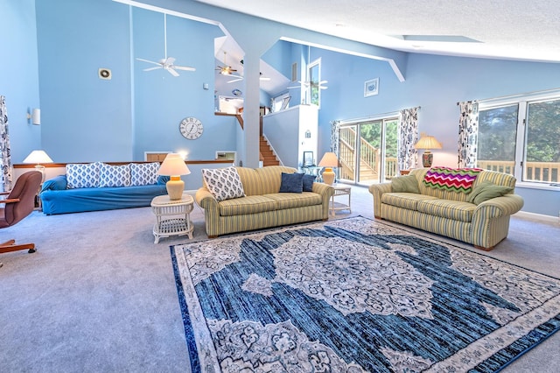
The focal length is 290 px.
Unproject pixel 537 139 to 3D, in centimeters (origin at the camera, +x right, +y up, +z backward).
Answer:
(452, 82, -511)

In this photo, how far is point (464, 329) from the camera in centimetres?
189

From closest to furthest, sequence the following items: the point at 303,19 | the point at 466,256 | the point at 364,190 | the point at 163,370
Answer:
the point at 163,370
the point at 466,256
the point at 303,19
the point at 364,190

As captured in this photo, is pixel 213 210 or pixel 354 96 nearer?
pixel 213 210

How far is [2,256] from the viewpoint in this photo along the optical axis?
3.08m

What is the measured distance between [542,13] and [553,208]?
3.60 m

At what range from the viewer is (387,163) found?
833 centimetres

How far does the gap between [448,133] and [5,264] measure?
295 inches

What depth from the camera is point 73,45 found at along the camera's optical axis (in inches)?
265

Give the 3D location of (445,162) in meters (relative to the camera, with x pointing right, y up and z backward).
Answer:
(3.64, 0.53, -6.40)

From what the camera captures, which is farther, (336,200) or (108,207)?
(336,200)

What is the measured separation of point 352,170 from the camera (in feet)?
31.4

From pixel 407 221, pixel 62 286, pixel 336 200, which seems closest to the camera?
pixel 62 286

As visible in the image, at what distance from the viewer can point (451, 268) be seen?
112 inches

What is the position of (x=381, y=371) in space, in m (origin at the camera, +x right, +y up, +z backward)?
(0.53, -0.97, -1.53)

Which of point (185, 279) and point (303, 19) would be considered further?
point (303, 19)

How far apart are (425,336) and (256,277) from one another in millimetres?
1374

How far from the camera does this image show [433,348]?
170 centimetres

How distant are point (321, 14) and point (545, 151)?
4482 millimetres

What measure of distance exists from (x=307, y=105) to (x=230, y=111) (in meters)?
7.04

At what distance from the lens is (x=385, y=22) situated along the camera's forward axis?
4.28 metres

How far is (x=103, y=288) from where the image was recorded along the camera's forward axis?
2.43 m

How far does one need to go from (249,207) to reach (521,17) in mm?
3589
